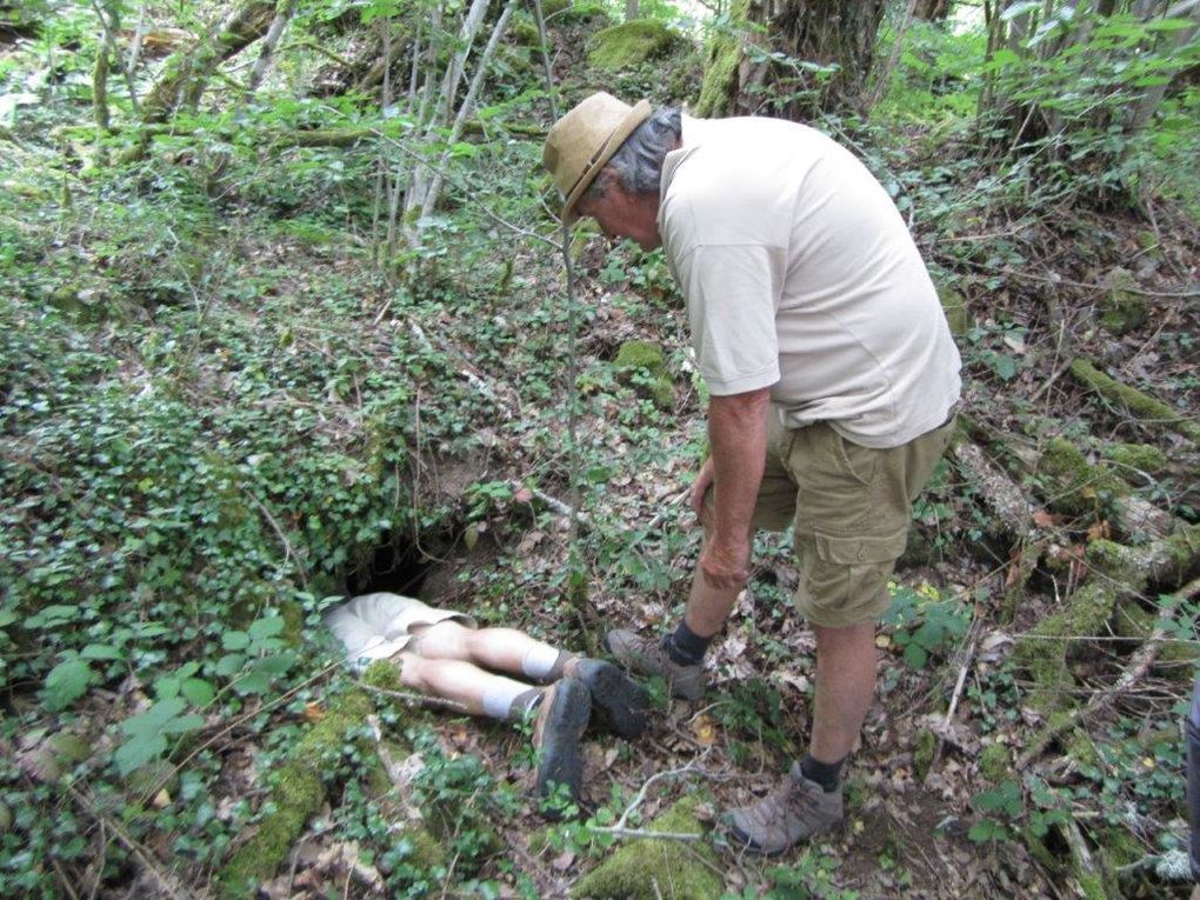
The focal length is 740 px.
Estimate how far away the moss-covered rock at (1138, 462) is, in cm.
399.4
